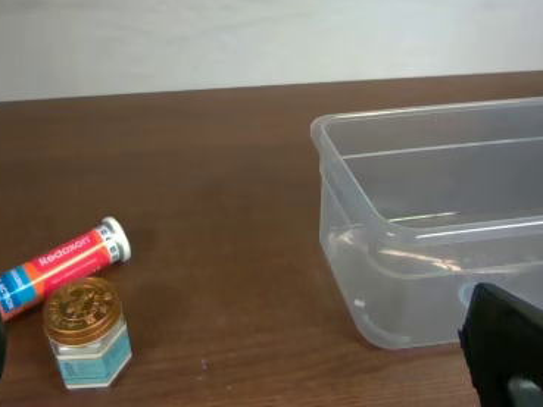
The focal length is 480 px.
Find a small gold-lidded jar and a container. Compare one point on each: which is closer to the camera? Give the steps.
Small gold-lidded jar: at (84, 323), depth: about 24.3 cm
Container: at (470, 187), depth: about 37.5 cm
Depths: 24.3 < 37.5
Closer: small gold-lidded jar
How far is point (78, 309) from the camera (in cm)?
25.2
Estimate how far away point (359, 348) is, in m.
0.283
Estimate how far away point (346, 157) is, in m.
0.343
